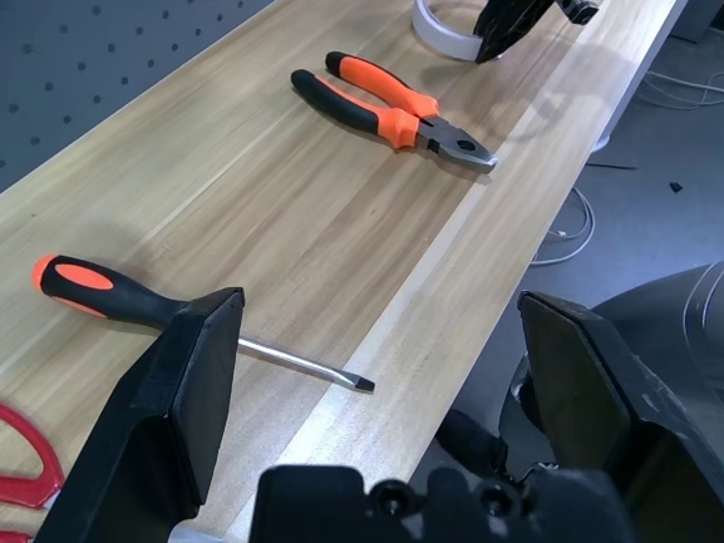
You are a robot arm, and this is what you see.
Input: Is the camera more than 60cm away from the spot at (525, 100)?
Output: nope
Input: Nearer to camera: the spot at (542, 90), or the spot at (227, 192)?
Output: The nearer one is the spot at (227, 192).
Input: Which is nearer in depth, the spot at (456, 415) or the spot at (671, 78)?
Output: The spot at (456, 415) is closer.
Input: What's the camera's distance to the spot at (187, 322) in centimetres?
Output: Its depth is about 9.9cm.
Input: How far away from the viewer does the spot at (595, 164) sit in centimetres?
Output: I'd say 119.8cm.
Input: How far is the spot at (671, 78) located from the spot at (456, 415) in centimetres?
Output: Estimated: 120.5cm.
Input: In the actual world, the spot at (542, 90) is how far from the spot at (525, 100) in centimetres?
Output: About 2.0cm apart.
